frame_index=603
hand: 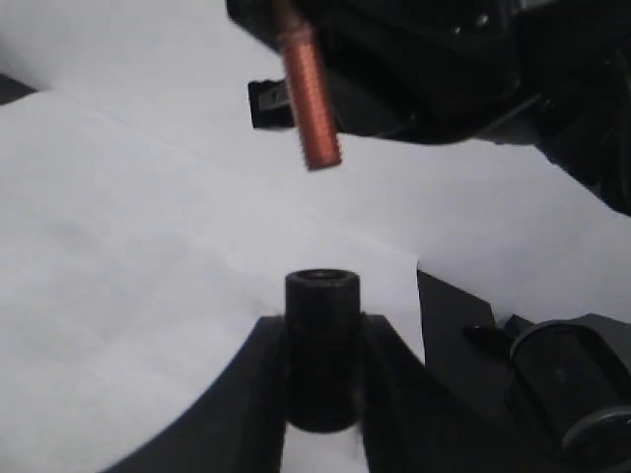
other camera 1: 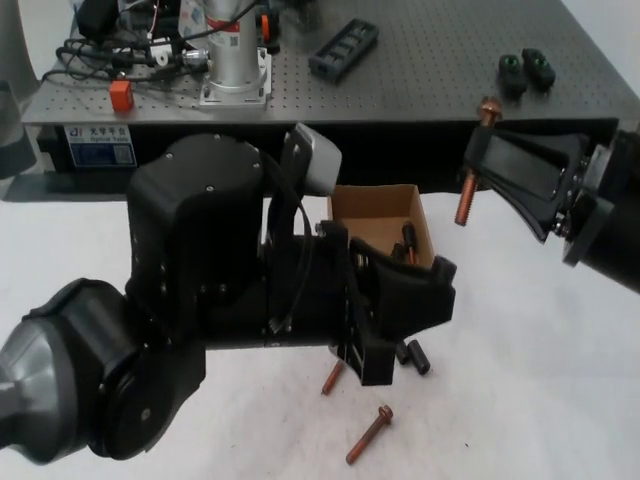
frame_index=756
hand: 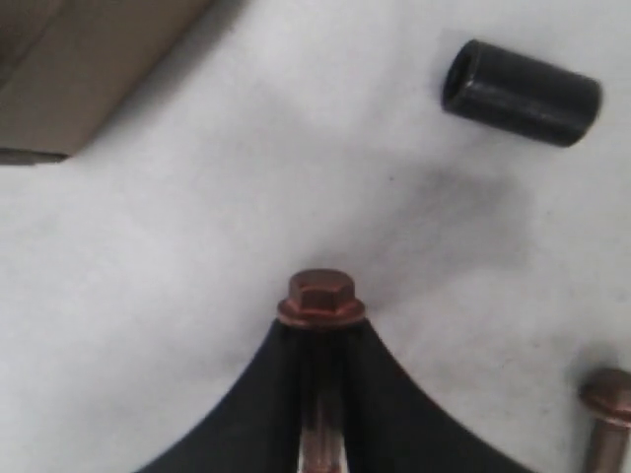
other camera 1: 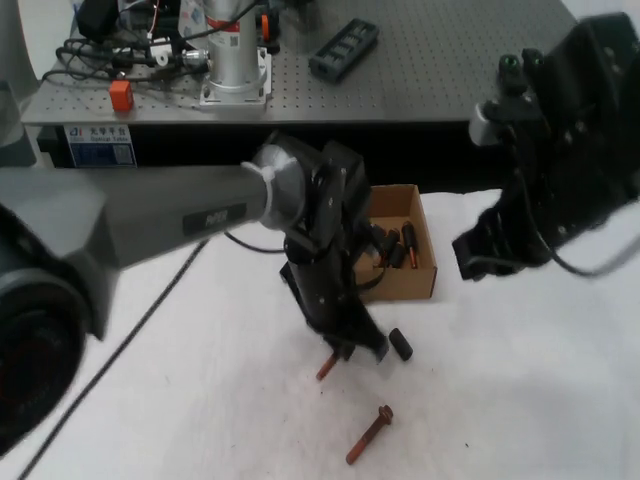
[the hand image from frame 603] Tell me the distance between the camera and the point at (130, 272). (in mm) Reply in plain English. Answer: Measured from the camera, the point at (130, 272) is 475 mm away.
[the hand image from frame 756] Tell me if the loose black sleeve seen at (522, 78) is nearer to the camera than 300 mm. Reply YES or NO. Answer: YES
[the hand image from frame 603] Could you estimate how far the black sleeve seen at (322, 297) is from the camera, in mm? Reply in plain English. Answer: The camera sees the black sleeve seen at (322, 297) at a depth of 106 mm.
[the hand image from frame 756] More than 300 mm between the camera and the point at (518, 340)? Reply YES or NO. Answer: NO
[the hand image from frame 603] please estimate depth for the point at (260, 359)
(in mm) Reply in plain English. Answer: The point at (260, 359) sits 93 mm from the camera.
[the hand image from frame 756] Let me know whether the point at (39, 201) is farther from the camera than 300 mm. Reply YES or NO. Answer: NO
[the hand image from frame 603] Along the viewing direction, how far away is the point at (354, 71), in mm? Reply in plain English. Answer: In camera coordinates, the point at (354, 71) has a depth of 134 mm.
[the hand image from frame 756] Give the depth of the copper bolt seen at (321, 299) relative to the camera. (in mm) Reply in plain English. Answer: The z-distance from the camera to the copper bolt seen at (321, 299) is 113 mm.
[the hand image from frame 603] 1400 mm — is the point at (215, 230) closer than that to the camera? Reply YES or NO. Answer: YES
